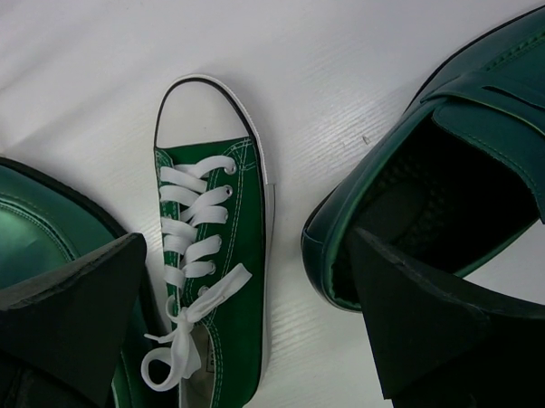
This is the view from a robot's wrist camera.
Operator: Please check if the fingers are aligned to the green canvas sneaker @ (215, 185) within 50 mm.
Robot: Nope.
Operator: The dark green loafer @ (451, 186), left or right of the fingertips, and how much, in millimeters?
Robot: right 133
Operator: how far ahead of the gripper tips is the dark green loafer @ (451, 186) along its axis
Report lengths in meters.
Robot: 0.073
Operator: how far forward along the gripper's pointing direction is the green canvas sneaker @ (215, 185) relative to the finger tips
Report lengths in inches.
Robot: 3.2
